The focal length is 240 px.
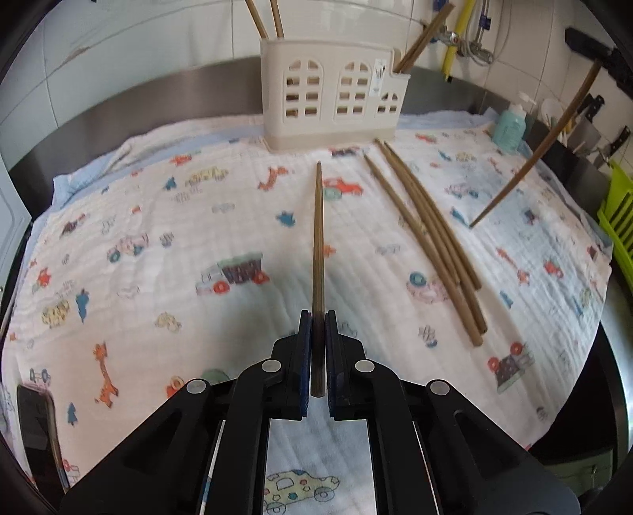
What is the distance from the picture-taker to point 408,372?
0.13 m

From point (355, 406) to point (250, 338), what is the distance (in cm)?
9.3

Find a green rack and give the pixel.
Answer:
(619,210)

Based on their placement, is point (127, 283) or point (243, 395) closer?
point (243, 395)

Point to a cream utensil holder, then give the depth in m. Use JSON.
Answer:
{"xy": [334, 109], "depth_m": 0.252}

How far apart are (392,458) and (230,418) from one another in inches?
1.70

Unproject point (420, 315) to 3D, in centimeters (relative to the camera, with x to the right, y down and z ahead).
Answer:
(7.1, 4.1, 15.8)

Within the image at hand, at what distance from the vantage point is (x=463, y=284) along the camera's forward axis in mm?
170

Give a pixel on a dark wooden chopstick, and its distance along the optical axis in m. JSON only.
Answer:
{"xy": [317, 238], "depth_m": 0.181}

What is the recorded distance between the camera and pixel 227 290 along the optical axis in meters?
0.16

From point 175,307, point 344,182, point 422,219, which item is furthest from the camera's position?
point 344,182

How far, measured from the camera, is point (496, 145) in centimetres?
41.2

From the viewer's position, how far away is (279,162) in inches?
10.32

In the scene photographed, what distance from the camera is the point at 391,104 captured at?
27.5 centimetres

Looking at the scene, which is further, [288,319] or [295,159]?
[295,159]

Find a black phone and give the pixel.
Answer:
(38, 436)

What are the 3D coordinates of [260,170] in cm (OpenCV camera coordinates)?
(-6.4, -9.3, 25.0)

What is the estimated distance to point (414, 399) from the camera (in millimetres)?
65

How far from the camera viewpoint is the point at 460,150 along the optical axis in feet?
1.12

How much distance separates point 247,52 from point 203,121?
13.1 cm

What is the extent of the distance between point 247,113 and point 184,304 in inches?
12.44
